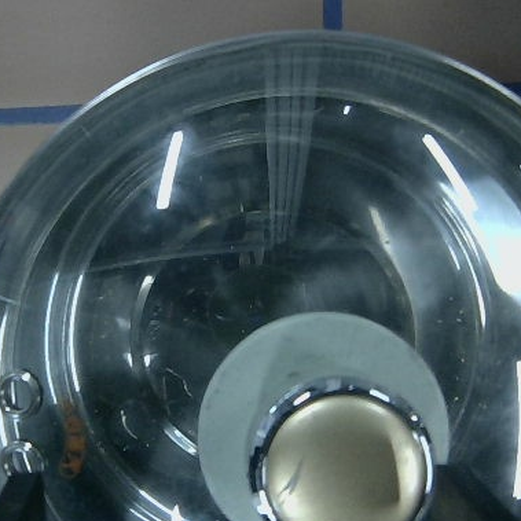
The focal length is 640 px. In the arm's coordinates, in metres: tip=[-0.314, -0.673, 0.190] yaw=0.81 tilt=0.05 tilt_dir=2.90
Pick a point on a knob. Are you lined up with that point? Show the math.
Knob: at (341, 473)
Where the gripper would land: (234, 481)
Gap right in the picture ≈ 0.024 m
Gap up in the picture ≈ 0.009 m
Picture right, in the arm's axes = (cos(yaw), sin(yaw)) = (cos(0.81), sin(0.81)) = (0.689, 0.724)
Picture up, in the arm's axes = (-sin(yaw), cos(yaw)) = (-0.724, 0.689)
Move = gap right × picture right + gap up × picture up = 0.024 × (0.689, 0.724) + 0.009 × (-0.724, 0.689) = (0.010, 0.024) m
New position = tip + move = (-0.314, -0.673) + (0.010, 0.024) = (-0.304, -0.649) m
Distance to move = √(0.010² + 0.024²) = 0.026 m
Lined up (within 0.02 m)? 0.026 ≥ 0.02, so no
